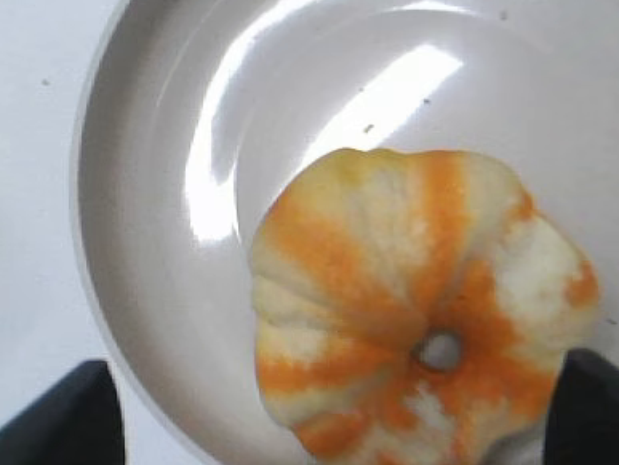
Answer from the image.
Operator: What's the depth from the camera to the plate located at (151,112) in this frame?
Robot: About 11.2 in from the camera.
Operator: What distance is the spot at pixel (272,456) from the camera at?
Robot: 10.2 in from the camera.
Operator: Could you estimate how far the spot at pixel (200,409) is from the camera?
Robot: Maybe 10.5 in.
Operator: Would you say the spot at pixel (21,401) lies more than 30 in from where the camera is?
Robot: No.
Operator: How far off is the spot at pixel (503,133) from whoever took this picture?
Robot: 10.4 in, roughly.
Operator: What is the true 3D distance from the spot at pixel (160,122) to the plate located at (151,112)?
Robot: Looks like 0.2 in.
